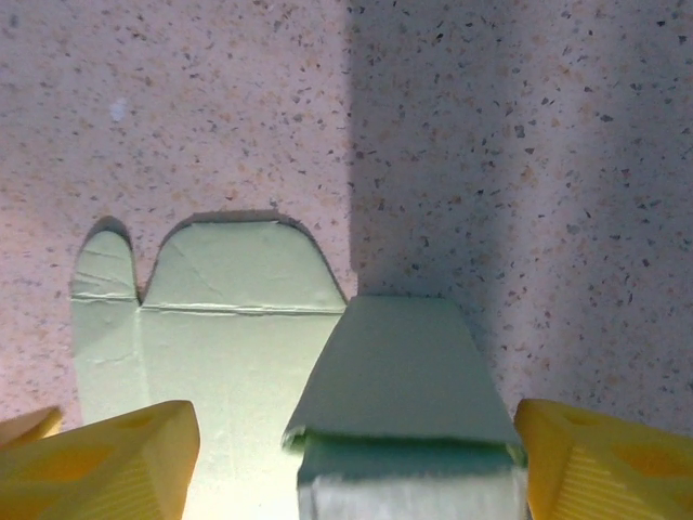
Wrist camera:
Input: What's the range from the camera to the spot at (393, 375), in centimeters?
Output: 9.5 cm.
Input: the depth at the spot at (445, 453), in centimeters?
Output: The depth is 7.1 cm.
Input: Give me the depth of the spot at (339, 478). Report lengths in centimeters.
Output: The spot at (339, 478) sits about 6.9 cm away.
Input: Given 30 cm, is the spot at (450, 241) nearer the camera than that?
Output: yes
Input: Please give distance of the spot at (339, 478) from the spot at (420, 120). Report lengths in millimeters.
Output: Straight line: 129 mm.
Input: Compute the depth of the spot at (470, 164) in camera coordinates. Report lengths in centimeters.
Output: Close to 15.7 cm.
